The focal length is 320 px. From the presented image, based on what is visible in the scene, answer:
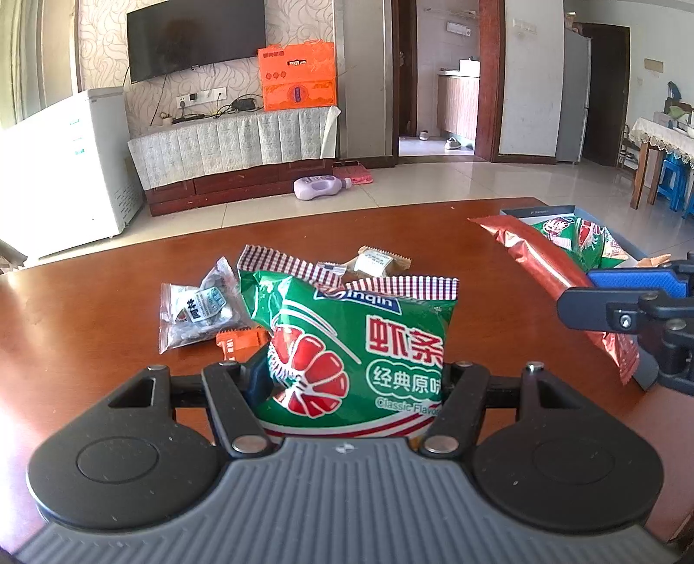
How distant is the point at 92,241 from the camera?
1.53m

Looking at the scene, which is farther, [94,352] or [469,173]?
[469,173]

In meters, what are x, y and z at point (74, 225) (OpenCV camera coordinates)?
(-1.620, -0.279, 1.392)

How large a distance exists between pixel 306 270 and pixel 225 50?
7.139 ft

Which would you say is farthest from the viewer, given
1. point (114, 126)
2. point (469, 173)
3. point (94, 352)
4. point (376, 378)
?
point (469, 173)

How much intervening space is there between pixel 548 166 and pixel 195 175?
3084mm

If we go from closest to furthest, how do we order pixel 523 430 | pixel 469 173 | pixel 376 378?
pixel 523 430 → pixel 376 378 → pixel 469 173

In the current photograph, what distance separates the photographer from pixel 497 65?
205.4cm

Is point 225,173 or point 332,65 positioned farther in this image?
point 225,173

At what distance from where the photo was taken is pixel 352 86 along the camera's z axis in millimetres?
1961

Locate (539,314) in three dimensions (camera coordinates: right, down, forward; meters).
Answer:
(0.205, 0.045, 0.295)

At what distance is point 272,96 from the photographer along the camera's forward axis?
1.58 meters

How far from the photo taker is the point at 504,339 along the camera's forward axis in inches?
10.61

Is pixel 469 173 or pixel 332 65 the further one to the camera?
pixel 469 173

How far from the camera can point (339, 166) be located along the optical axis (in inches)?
86.90

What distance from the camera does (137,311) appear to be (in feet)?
1.04

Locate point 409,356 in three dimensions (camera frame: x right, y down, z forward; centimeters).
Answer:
(2.0, 2.6, 9.7)

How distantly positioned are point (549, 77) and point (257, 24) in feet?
8.46

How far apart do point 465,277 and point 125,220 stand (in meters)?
1.98

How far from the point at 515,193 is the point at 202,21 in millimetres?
2363

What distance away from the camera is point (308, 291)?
10.8cm

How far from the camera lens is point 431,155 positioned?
8.817 feet
